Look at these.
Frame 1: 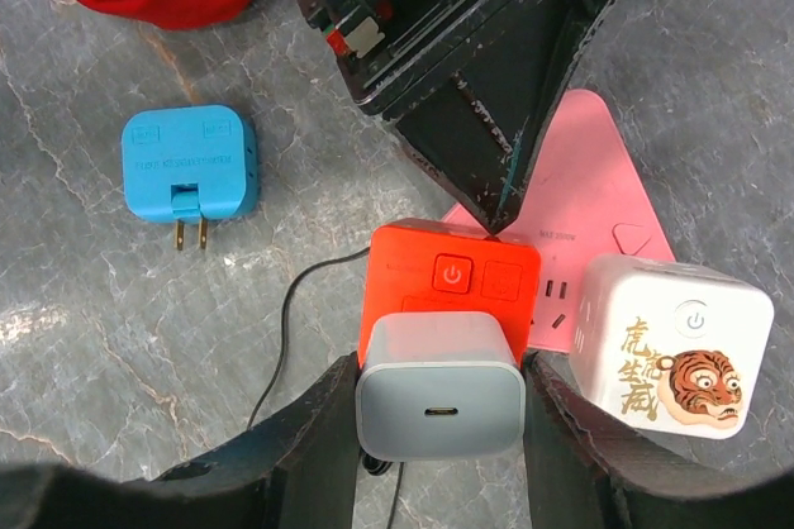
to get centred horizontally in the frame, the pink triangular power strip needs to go left.
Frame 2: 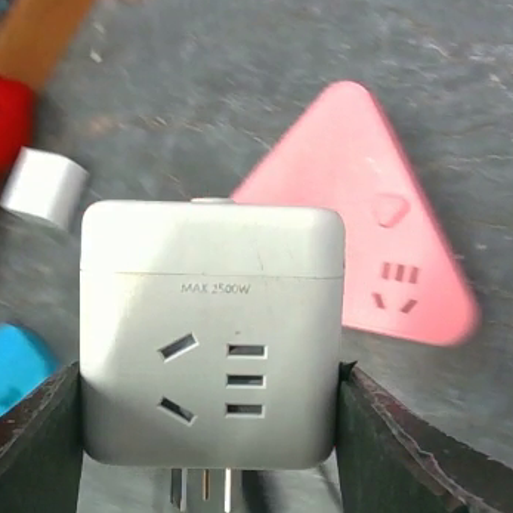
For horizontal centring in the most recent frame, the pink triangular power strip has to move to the left.
